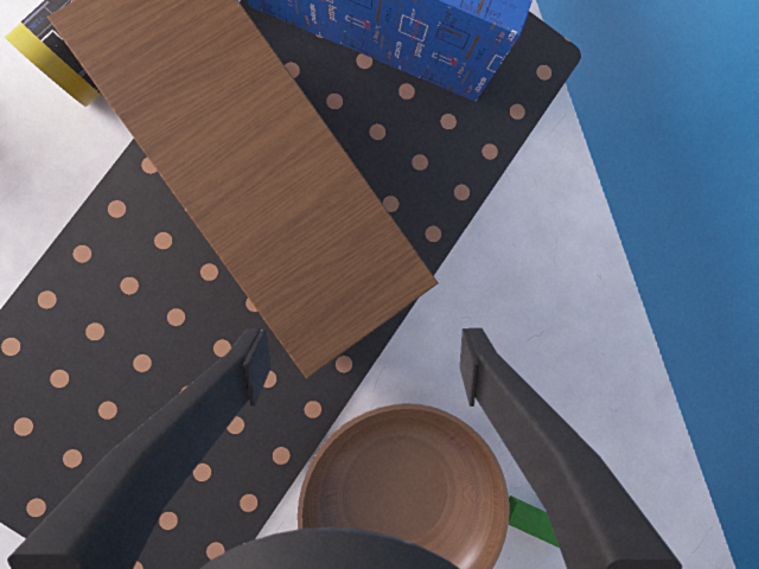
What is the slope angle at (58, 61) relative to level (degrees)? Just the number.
37
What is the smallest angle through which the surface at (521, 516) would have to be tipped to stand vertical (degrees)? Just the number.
90
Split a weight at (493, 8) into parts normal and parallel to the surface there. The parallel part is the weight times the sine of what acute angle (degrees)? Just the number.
0
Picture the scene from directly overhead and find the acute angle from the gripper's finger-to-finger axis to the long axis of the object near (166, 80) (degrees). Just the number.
55
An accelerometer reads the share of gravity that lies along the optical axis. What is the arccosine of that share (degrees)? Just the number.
6
